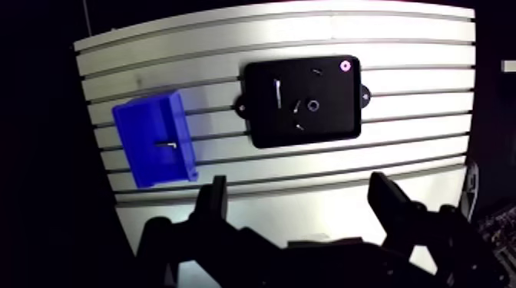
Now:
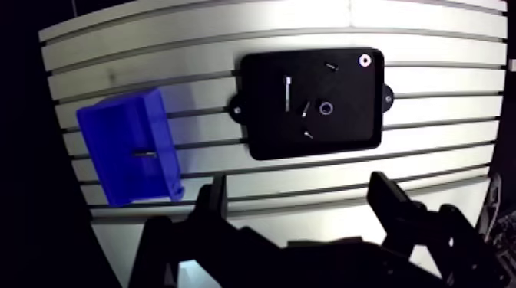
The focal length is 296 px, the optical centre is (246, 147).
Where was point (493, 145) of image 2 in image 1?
[468, 136]
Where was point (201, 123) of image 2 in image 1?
[213, 119]
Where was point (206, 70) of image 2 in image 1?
[216, 76]
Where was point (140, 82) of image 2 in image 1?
[162, 85]
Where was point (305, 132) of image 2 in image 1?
[297, 125]
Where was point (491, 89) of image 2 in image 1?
[463, 86]
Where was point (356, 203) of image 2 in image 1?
[345, 186]
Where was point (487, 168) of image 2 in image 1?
[463, 157]
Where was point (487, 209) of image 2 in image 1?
[467, 195]
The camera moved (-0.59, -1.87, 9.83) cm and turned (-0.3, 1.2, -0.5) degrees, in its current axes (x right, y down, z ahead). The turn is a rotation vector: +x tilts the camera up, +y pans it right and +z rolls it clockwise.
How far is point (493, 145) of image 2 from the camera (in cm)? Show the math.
Match in image 1: (468, 136)
Lens distortion: too large to triangulate
Depth ≈ 43.3 cm
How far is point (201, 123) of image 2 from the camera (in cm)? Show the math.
Match in image 1: (213, 119)
Lens distortion: small
Corrected for the turn = (213, 119) rotated by (0.3, -1.2, 0.5) degrees = (207, 117)
Shift in x = 207 − 201 = 6 px, too small to triangulate
Depth ≈ 42.1 cm
